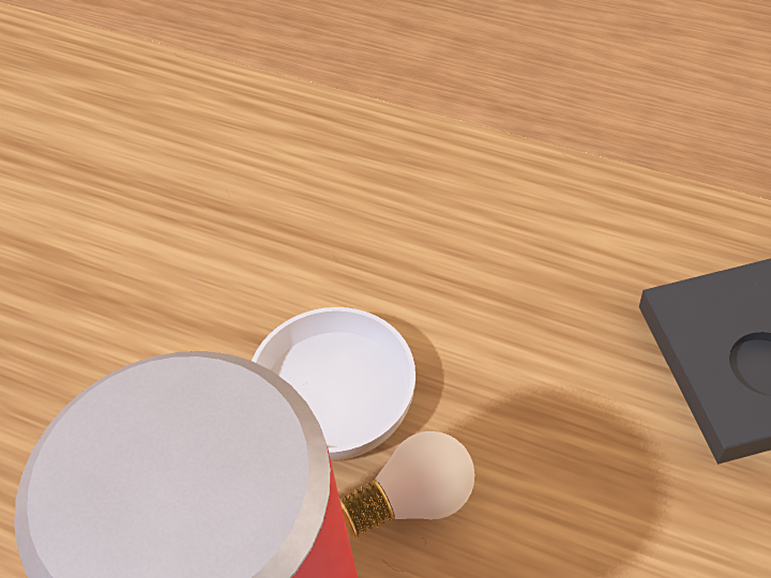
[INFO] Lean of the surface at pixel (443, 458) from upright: 72°
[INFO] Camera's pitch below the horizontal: 54°
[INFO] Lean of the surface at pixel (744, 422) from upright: 90°
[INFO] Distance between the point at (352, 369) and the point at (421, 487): 7 centimeters
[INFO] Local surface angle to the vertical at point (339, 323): 15°
